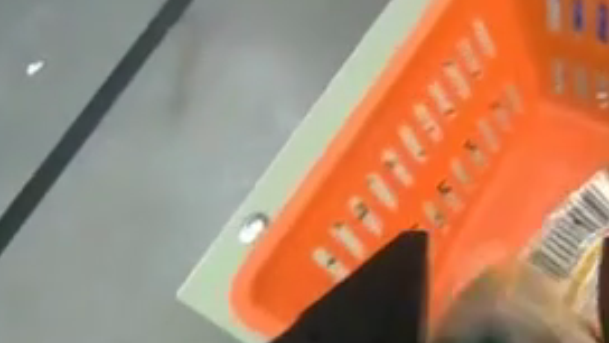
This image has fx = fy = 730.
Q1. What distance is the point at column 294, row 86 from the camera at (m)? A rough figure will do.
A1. 1.59 m

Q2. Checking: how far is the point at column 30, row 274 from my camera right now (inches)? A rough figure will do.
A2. 63 in

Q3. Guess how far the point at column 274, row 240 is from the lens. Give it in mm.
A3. 161 mm

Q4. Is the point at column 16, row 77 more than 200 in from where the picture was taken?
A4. no

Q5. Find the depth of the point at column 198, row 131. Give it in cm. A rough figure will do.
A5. 163 cm

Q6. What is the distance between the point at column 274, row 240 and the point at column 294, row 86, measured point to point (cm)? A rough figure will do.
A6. 145 cm

